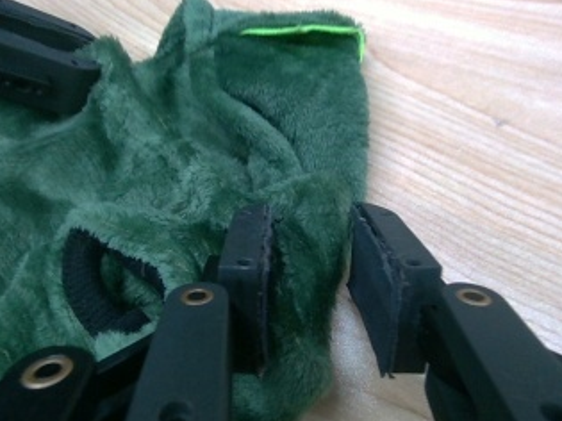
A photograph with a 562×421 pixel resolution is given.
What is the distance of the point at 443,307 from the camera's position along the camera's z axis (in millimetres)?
67

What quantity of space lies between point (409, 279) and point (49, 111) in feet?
0.456

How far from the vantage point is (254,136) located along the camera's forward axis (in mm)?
111

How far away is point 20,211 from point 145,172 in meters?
0.046

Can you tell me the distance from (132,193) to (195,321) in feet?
0.222

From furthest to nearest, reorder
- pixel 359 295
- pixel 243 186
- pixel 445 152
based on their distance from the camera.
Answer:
pixel 445 152, pixel 243 186, pixel 359 295

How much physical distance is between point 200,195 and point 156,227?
0.016 metres

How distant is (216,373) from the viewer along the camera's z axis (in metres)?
0.053

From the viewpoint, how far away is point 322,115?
10.6 centimetres

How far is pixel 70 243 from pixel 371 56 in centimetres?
12.8

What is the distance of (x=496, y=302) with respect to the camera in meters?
0.067

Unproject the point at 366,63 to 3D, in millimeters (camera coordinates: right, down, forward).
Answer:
(34, -59, 155)

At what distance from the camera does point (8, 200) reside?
0.412 feet

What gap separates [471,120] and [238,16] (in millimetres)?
88

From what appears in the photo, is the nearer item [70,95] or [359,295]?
[359,295]

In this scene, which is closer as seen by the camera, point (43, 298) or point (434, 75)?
point (43, 298)

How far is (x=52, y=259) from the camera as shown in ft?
0.319

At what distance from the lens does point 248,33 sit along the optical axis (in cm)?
12.6

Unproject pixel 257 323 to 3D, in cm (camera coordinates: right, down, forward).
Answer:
(-0.4, 2.1, 7.3)

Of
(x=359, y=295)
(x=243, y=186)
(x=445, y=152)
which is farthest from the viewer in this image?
(x=445, y=152)

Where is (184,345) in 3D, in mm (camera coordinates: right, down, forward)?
(-14, 20, 57)

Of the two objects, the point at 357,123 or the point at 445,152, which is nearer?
the point at 357,123

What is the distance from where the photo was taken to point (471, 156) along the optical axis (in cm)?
12.9
